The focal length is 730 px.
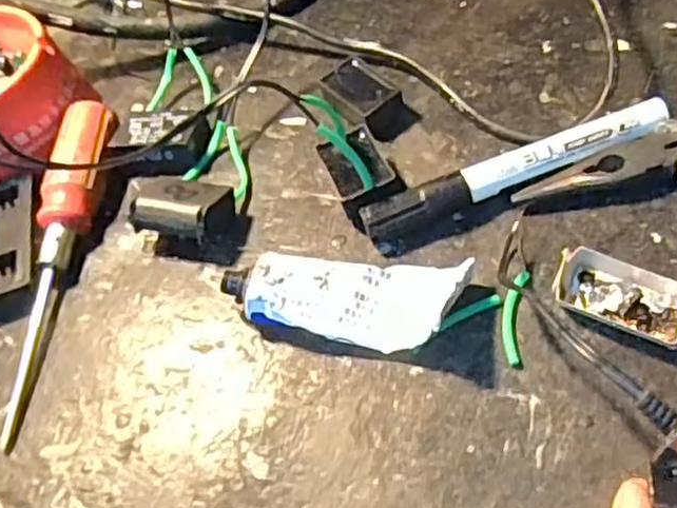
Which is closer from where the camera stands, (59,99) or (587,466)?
(587,466)

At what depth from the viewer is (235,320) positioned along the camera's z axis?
29.2 cm

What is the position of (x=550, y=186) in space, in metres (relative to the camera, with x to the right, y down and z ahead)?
(0.089, -0.028, 0.292)

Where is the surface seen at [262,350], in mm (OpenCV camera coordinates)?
(-27, 35, 283)

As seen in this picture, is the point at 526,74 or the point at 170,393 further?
the point at 526,74

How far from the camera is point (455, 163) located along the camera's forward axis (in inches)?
12.55

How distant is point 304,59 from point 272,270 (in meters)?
0.145

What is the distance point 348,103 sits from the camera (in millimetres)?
334

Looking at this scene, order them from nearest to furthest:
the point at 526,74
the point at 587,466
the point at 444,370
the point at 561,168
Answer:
the point at 587,466 → the point at 444,370 → the point at 561,168 → the point at 526,74

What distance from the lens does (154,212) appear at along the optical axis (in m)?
0.310

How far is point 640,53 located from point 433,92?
4.07 inches

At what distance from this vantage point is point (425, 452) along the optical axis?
250 mm

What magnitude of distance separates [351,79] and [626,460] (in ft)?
0.673

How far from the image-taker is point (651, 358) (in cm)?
25.0

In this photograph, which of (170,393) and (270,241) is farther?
(270,241)

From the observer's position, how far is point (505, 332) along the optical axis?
26.6cm

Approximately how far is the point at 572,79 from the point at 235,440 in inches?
8.61

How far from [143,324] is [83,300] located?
0.031 m

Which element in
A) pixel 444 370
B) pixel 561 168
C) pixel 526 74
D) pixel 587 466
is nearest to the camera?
pixel 587 466

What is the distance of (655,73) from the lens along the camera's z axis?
1.071 ft

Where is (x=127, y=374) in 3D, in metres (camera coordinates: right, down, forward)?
(-0.077, 0.044, 0.291)

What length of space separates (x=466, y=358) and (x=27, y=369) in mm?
168

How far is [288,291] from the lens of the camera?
10.88 inches
